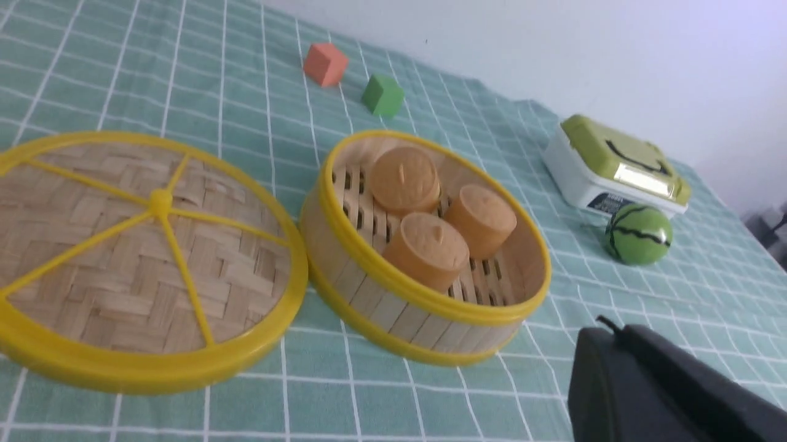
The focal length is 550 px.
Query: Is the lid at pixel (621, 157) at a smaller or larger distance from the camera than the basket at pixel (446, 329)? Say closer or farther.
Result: farther
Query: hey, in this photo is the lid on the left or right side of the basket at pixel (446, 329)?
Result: right
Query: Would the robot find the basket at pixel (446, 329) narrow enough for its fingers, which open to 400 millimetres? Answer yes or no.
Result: yes
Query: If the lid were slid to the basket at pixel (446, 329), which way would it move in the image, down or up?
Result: down
